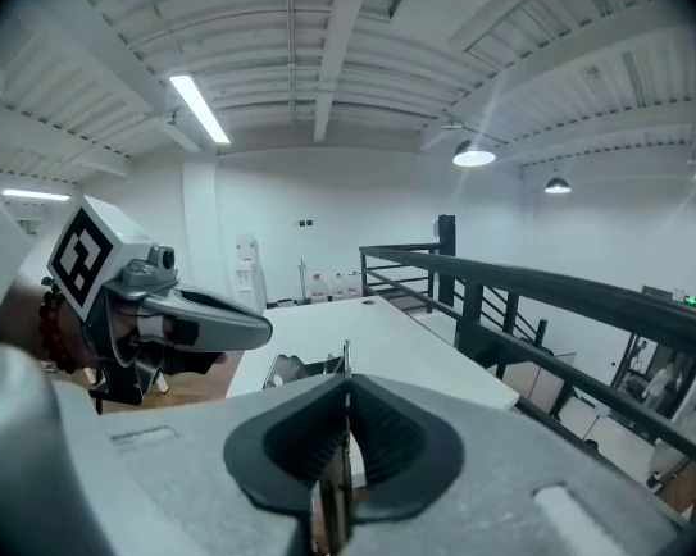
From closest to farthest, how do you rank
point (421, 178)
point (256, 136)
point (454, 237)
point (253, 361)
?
point (253, 361)
point (454, 237)
point (256, 136)
point (421, 178)

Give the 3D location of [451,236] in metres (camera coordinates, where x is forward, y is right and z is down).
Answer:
(2.195, 1.285, -0.515)

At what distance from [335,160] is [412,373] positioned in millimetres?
3546

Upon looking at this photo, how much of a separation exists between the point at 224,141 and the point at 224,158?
49.9 centimetres

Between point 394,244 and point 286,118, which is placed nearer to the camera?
point 286,118

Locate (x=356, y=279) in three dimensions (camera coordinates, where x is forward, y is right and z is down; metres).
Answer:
(3.598, 0.167, 0.037)

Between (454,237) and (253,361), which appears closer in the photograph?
(253,361)

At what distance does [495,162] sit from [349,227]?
3980 millimetres

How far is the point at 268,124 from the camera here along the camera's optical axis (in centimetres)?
261.7

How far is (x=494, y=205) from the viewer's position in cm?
382.5

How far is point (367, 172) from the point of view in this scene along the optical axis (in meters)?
3.24

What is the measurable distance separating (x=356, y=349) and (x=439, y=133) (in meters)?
3.61

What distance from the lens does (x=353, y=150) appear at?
3104 millimetres

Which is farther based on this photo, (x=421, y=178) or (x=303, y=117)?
(x=421, y=178)

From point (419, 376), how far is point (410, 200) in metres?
3.67

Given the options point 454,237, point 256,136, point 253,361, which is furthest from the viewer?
point 256,136

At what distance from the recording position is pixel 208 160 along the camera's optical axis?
2.59 metres

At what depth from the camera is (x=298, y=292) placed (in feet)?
11.41

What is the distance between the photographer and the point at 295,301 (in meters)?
3.45

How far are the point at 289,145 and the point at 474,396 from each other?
3799mm

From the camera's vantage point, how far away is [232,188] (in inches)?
113.41

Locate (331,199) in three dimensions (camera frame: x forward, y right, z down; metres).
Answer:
(3.244, -0.295, -1.383)

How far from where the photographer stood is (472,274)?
602 millimetres
